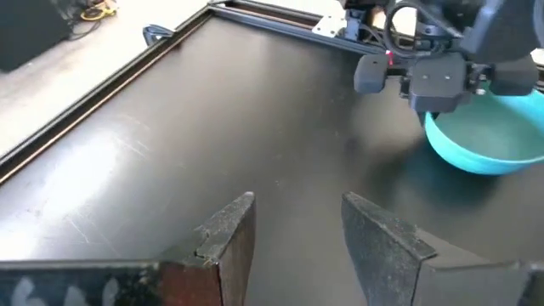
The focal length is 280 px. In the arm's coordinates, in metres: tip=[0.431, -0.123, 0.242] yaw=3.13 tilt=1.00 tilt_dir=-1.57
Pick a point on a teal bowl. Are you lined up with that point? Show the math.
Teal bowl: pixel (492, 139)
Where the gripper would land, going straight down: (287, 305)
Offset right in the image ≈ 0.297 m
Offset up in the image ≈ 0.202 m
Image right, in the arm's axes = (cos(yaw), sin(yaw)) = (cos(3.13), sin(3.13)) = (-1.000, 0.012)
Image up, in the arm's axes = (-sin(yaw), cos(yaw)) = (-0.012, -1.000)
Move = offset right × image right + offset up × image up = 0.297 × (-1.000, 0.012) + 0.202 × (-0.012, -1.000) = (-0.299, -0.198) m
New position = tip + move = (0.431, -0.123) + (-0.299, -0.198) = (0.132, -0.321) m
Length of the move = √((-0.299)² + (-0.198)²) = 0.359 m
Lined up (within 0.02 m)? 0.359 ≥ 0.02, so no
